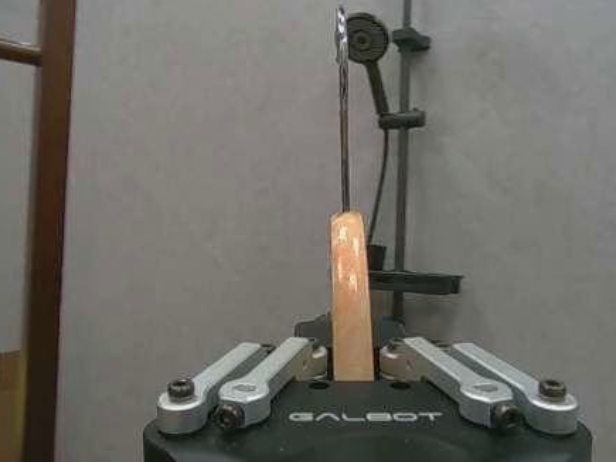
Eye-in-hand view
What's the depth of the knobbed post at pixel (47, 217) in this frame, in feet? A rough figure will do. Leave out the unit. -> 2
What's the depth of pixel (462, 189) in this frame, in feet? A rough figure will do. Leave out the unit. -> 4
Tell me the distance from the camera to pixel (550, 108). Use feet. A rough figure will do. Leave out the unit. -> 4
How far is pixel (119, 37) from where the picture was taken, in feet? A rough figure will do. Leave out the unit. -> 6
what depth is pixel (80, 427) at
Use feet. A rough figure will do. Leave out the unit. -> 6
How far does the knobbed post at pixel (47, 217) sit from pixel (80, 427), in feet? A rough figure will do. Leave out the unit. -> 5
